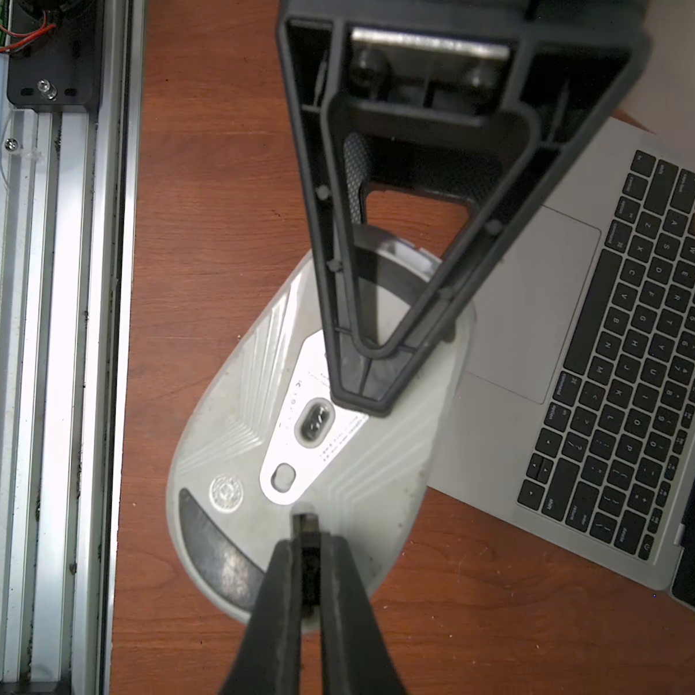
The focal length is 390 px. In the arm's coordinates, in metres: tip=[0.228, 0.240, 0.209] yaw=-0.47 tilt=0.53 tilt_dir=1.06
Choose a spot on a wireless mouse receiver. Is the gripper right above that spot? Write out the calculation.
Wireless mouse receiver: pixel (306, 526)
Where the gripper would land: (309, 432)
Offset right in the picture: about -0.002 m
Offset up in the picture: about 0.009 m (measured in the arm's xy plane; from this camera angle, the point appears below the landing spot)
Picture right, in the arm's axes = (cos(yaw), sin(yaw)) = (cos(-0.47), sin(-0.47)) = (0.892, -0.453)
Picture up, in the arm's axes = (-sin(yaw), cos(yaw)) = (0.453, 0.892)
Move = offset right * picture right + offset up * picture up = -0.002 * (0.892, -0.453) + 0.009 * (0.453, 0.892) = (0.002, 0.009) m
Goal = tip + move = (0.228, 0.240) + (0.002, 0.009) = (0.230, 0.249) m
Distance to move = sqrt(0.002^2 + 0.009^2) = 0.009 m
Lined up (within 0.02 m)? 0.009 < 0.02, so yes
